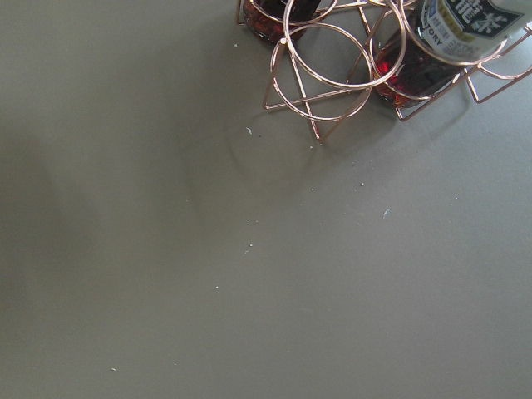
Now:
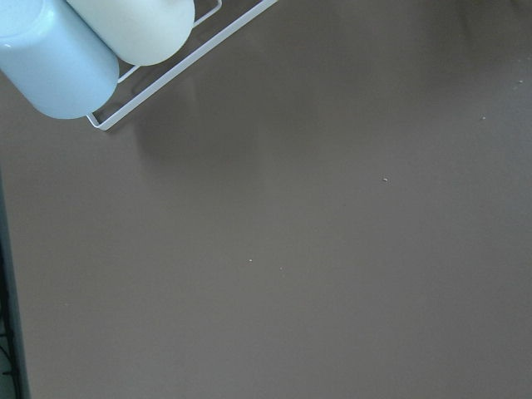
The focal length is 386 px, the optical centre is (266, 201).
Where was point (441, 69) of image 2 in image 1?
[170, 237]
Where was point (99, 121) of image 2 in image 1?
out of view
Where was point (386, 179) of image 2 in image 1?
[114, 369]
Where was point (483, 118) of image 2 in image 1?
[216, 287]
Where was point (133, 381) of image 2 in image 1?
out of view
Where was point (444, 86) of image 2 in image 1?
[174, 256]
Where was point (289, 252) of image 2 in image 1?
out of view
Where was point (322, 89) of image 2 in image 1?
[36, 267]
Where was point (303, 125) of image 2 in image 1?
[13, 313]
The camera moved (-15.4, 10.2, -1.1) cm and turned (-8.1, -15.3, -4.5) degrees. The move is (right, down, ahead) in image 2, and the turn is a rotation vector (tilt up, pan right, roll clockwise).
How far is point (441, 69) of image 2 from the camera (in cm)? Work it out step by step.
In image 1: (170, 237)
Lens distortion: small
With the camera's turn undone = (170, 237) rotated by (8.1, 15.3, 4.5) degrees = (275, 178)
Parallax in x = 275 − 441 = -166 px
Pixels from centre = 275 − 266 = 9 px
Depth = (focal length × move right − pixels from centre × move ahead) / parallax = (386 × (-15.4) − 9 × (-1.1)) / (-166) = (-5944.4 − (-9.9)) / (-166) = -5934.5 / (-166) = 35.8 cm
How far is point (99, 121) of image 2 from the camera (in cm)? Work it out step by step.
In image 1: out of view, so can't triangulate
Depth ≈ 39.4 cm
